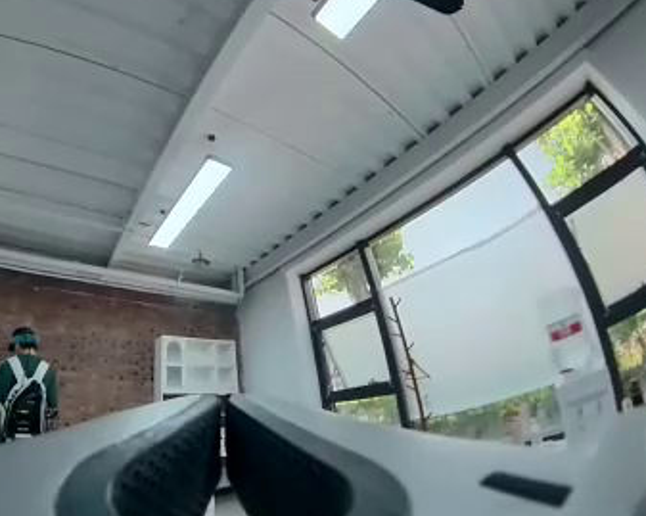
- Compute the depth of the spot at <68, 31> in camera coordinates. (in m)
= 0.91
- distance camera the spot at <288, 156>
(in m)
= 2.34
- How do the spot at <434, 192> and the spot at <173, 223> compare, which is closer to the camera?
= spot at <173, 223>
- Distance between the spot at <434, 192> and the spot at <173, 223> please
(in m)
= 2.42
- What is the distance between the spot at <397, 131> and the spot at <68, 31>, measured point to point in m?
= 2.48
